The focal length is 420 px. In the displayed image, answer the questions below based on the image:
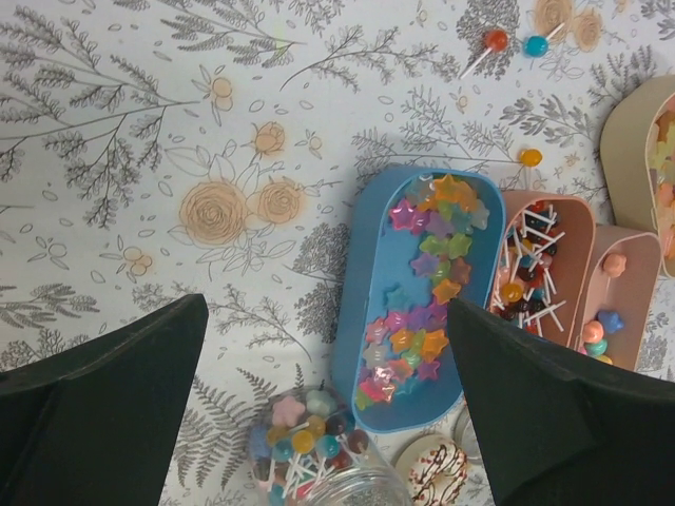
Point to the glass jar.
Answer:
(369, 487)

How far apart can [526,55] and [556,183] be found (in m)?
0.112

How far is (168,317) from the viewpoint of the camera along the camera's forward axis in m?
0.119

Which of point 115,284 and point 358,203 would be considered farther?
point 358,203

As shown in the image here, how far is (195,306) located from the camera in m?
0.140

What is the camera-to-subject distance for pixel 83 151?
21.3 centimetres

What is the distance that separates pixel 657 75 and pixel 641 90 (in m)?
0.047

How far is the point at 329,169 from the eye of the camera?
0.269 meters

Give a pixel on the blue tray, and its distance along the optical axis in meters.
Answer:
(353, 306), 0.275 meters

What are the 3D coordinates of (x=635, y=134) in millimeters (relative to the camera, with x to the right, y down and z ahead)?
(246, -98, 328)

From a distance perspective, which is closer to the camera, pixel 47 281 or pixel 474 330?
pixel 474 330

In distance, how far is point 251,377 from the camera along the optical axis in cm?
29.0

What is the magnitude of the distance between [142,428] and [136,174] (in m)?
0.163

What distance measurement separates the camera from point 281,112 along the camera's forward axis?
9.74 inches

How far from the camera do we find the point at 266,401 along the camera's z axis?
30.0cm

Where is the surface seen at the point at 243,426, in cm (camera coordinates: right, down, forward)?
(-6.2, 12.3, 29.8)

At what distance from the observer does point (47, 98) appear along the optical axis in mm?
201

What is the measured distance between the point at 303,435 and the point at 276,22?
0.833ft
